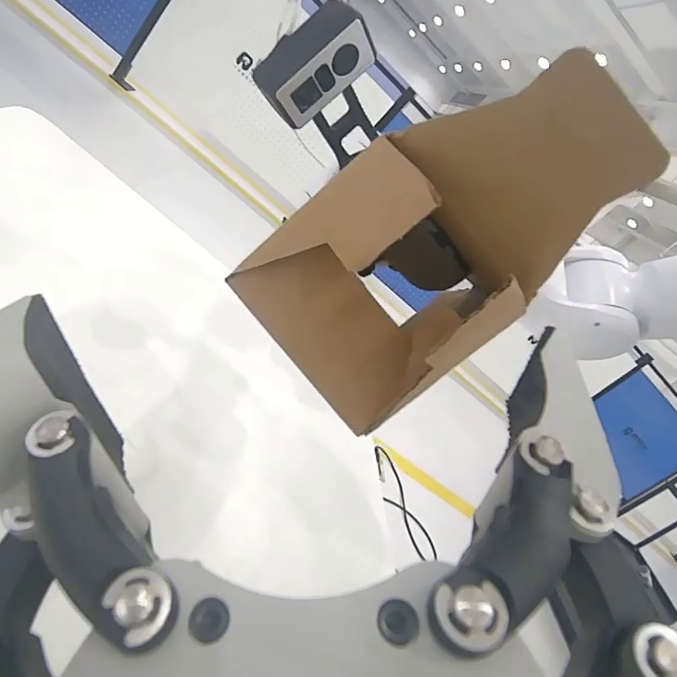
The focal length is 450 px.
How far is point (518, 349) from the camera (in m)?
3.596
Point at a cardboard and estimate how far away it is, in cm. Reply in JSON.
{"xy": [513, 177], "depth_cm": 13.2}
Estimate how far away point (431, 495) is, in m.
1.938
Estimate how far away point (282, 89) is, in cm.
24.6
